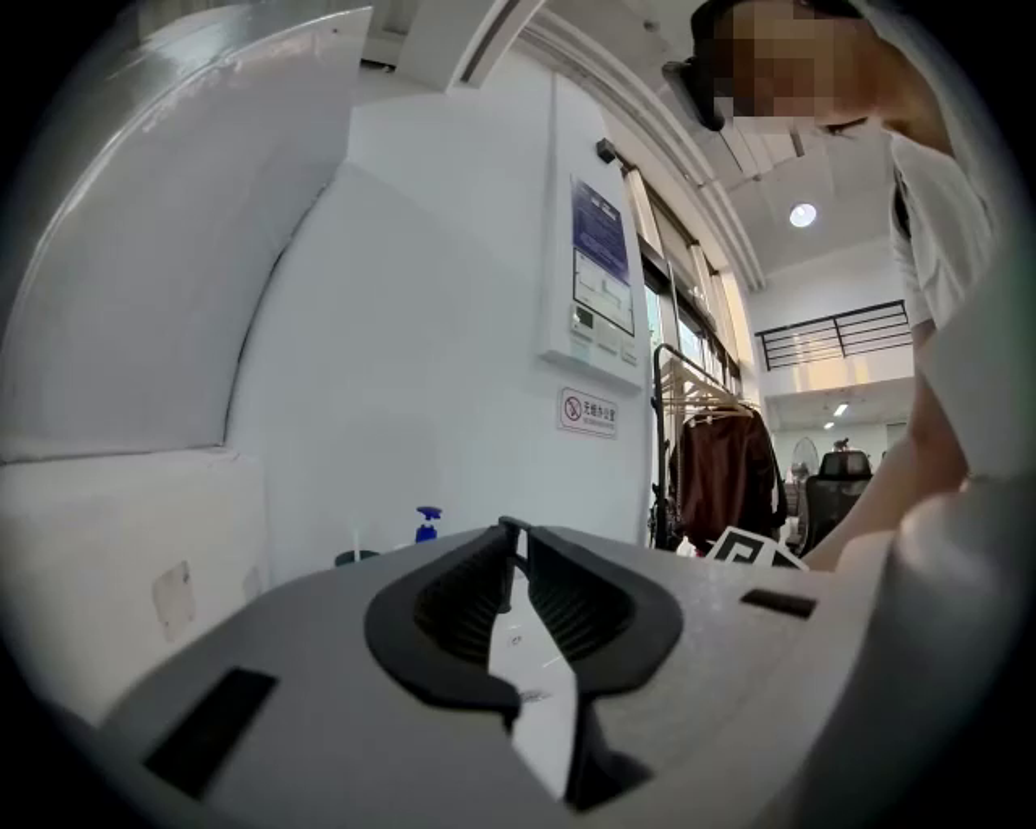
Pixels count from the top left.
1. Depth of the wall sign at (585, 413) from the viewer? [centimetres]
68.4 centimetres
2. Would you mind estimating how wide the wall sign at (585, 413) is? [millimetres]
116 millimetres
